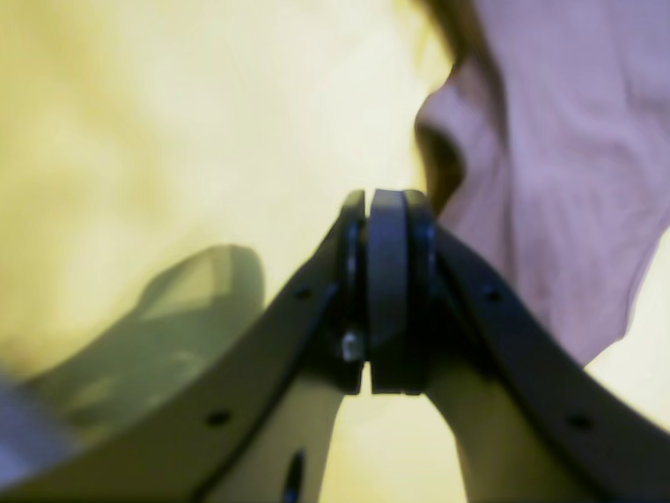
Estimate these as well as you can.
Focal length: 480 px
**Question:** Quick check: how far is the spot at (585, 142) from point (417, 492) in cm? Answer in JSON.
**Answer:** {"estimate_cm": 23.1}

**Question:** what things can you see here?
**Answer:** i can see a black gripper, a wrinkled piece of cloth, a pale yellowish surface and a blurry greyish-blue patch in the bottom left corner.

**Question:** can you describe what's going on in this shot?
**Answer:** a dark gripper is reaching in from the bottom of a blurry close-up view. its tips are near a piece of wrinkled fabric, which lies on a pale yellowish surface with a shadow across it.

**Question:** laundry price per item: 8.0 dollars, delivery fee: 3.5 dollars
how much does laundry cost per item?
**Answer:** laundry costs 8.0 dollars per item.

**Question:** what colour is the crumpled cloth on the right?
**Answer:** it's a dusty mauve, sort of purplish pink.

